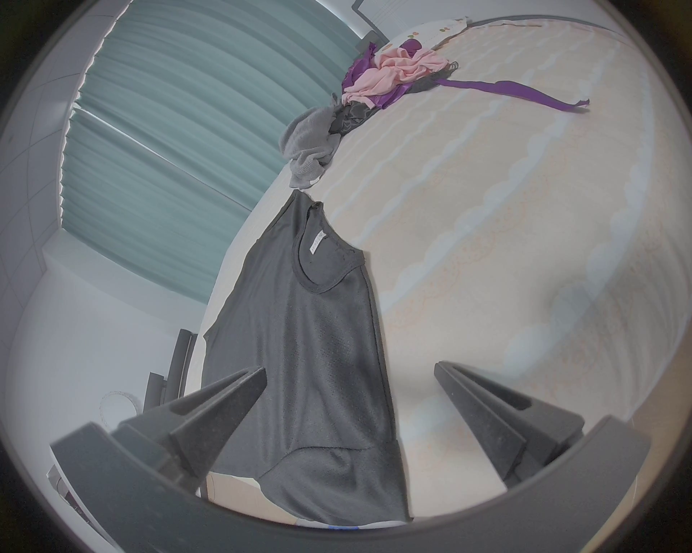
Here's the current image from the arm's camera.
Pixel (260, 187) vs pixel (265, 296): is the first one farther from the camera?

Yes.

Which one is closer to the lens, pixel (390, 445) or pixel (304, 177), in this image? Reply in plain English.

That's pixel (390, 445).

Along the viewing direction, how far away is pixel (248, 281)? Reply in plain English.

It's about 0.403 m away.

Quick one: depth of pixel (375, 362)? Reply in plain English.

0.113 m or so.

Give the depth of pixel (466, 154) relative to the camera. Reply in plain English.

I'd estimate 0.128 m.

